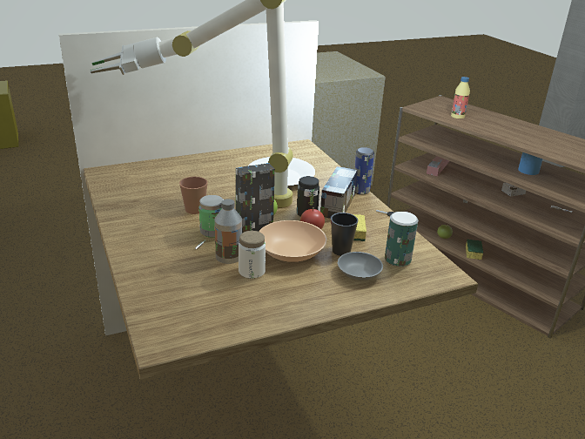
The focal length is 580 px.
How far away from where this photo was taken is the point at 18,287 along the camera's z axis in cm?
241.1

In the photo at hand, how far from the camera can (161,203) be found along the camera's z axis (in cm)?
165.8

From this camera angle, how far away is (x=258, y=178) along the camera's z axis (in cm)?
145.1

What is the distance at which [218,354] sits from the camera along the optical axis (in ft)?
3.79

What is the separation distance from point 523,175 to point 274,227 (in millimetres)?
1199

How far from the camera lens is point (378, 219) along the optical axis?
5.330 feet

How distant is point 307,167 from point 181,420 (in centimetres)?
89.9

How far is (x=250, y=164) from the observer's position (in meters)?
1.86

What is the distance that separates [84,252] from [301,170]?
130.1 centimetres

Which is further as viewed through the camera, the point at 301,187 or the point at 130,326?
the point at 301,187

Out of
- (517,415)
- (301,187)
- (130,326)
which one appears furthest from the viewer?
(517,415)

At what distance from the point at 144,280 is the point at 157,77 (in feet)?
2.45

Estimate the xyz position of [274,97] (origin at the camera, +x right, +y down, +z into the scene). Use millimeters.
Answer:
(-47, -319, 1518)

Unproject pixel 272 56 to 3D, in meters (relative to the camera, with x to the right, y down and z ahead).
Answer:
(-0.050, -0.411, 1.467)

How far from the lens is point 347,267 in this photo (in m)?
1.41

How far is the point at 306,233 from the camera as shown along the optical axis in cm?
150.3

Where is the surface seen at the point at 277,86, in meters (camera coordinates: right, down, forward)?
(-0.040, -0.343, 1.503)

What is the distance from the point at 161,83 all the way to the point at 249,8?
49.0 centimetres

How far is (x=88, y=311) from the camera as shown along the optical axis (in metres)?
2.29

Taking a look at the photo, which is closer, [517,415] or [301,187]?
[301,187]

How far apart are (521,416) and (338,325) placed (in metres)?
1.02

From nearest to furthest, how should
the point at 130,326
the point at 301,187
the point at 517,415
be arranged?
the point at 130,326
the point at 301,187
the point at 517,415
